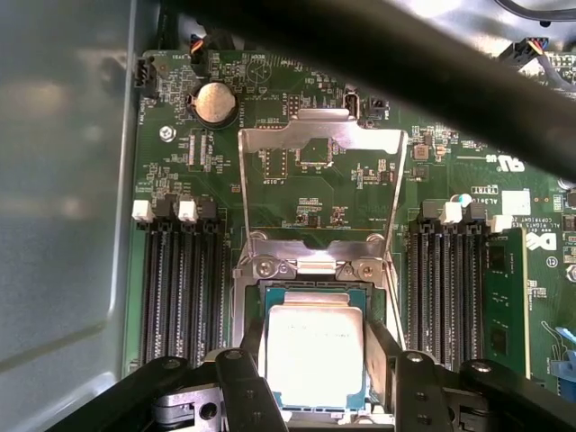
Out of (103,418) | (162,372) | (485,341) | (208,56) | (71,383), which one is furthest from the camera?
(208,56)

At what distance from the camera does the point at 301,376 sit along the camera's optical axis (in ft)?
0.505

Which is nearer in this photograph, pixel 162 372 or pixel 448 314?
pixel 162 372

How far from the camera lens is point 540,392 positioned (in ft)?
0.296

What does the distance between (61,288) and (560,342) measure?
21.2 cm

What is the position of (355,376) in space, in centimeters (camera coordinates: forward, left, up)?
(15.4, -2.9, -6.8)

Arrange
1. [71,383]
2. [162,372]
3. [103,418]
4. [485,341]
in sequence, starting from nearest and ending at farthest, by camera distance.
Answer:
[103,418] → [162,372] → [71,383] → [485,341]

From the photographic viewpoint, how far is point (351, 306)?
160mm

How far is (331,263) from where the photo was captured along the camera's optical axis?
0.526 ft

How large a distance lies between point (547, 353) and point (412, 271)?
72 millimetres

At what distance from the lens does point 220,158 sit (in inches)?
6.78

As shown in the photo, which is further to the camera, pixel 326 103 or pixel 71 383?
pixel 326 103

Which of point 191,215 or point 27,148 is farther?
point 191,215

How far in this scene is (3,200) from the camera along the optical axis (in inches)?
4.00

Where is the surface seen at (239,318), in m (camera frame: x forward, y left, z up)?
(0.164, 0.023, -0.045)

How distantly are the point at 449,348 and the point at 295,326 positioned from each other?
0.071m

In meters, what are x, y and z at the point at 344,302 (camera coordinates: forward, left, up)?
(0.159, -0.025, -0.037)

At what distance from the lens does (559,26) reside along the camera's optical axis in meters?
0.182

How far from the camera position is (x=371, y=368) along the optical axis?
0.144m

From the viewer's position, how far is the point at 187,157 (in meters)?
0.173

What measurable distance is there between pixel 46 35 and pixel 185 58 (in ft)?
0.232

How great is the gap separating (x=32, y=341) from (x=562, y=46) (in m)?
0.271

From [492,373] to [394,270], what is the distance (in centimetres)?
6.7
